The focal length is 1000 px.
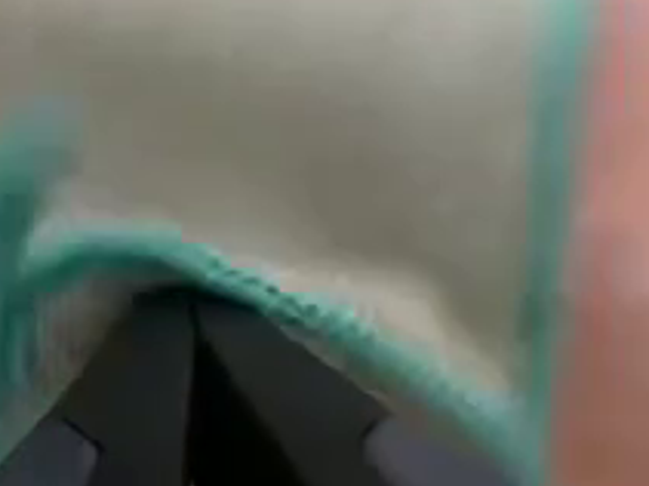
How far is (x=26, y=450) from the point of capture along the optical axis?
67 mm

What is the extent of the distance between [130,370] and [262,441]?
0.013 m

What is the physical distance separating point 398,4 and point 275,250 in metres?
0.042

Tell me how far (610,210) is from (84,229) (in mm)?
77

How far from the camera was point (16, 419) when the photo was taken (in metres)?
0.155

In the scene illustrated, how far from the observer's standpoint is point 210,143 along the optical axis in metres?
0.158

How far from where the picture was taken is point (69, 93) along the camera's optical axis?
0.162m

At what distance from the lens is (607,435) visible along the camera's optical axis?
0.482 ft

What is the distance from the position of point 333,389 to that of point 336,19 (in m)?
0.086

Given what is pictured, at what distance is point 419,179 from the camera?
15.2 cm

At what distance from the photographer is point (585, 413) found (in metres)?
0.148

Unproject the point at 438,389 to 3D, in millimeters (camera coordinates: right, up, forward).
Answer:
(15, -20, 145)

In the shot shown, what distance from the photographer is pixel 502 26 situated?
0.496 ft

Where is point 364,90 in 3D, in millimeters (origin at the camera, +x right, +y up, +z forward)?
(5, 23, 153)

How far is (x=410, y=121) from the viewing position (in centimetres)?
15.2

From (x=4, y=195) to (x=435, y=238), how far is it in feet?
0.231

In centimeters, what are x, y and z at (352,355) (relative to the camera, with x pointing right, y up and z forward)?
(0.3, -1.6, 14.7)

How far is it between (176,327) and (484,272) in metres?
0.068
